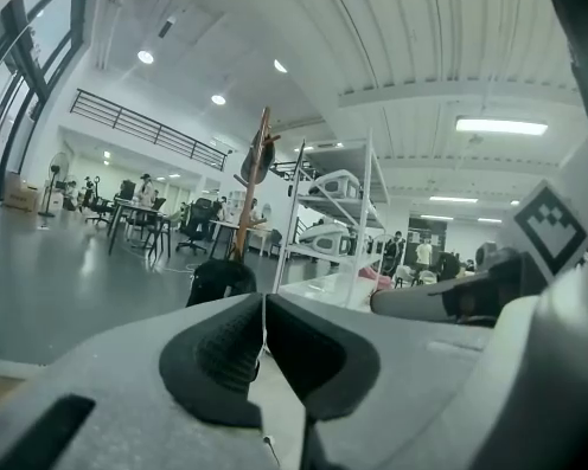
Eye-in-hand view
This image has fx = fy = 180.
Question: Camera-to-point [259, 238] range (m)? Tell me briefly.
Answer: Close to 5.14 meters.

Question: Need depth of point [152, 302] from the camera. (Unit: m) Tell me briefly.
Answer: Depth: 1.26 meters.

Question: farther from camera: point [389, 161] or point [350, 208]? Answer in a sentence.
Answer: Point [389, 161] sits farther back.

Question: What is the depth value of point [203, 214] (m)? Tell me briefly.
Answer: Close to 3.10 meters.

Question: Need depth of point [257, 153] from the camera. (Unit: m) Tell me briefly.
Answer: Maybe 0.73 meters.

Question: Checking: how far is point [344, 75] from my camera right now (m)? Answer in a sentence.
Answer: I'd estimate 1.51 meters.

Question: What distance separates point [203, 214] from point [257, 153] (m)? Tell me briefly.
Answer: About 2.85 meters apart.

